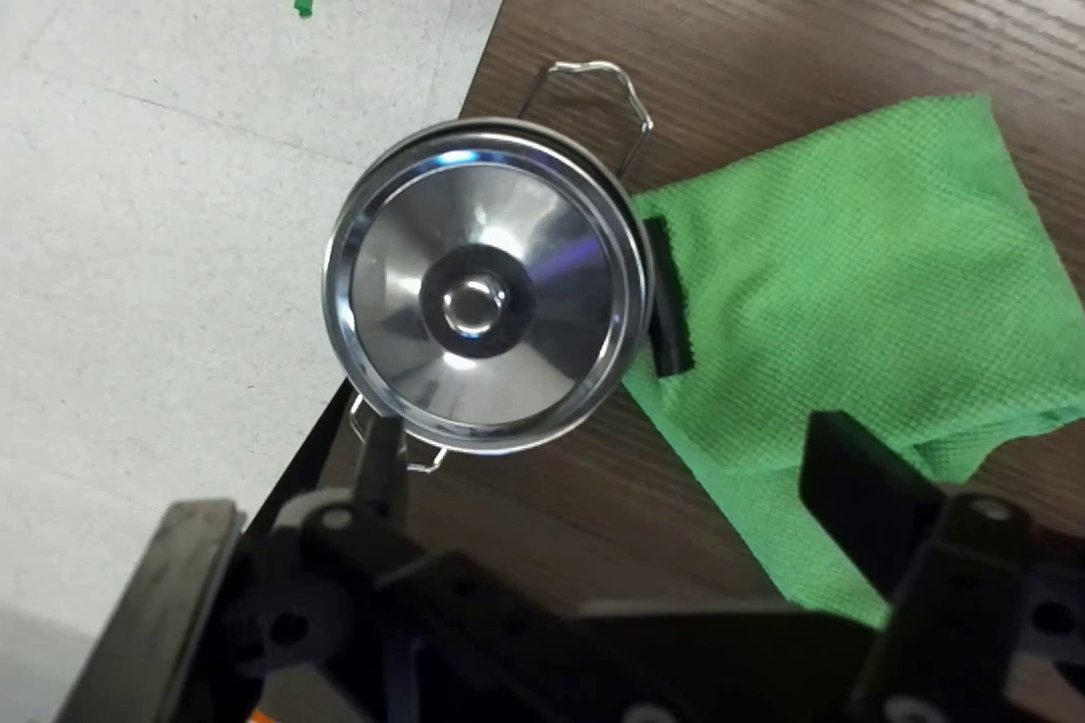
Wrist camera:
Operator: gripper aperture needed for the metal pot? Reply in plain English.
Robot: roughly 10.0 cm
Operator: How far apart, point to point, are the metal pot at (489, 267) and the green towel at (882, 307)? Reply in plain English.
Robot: It comes to 11.5 cm.
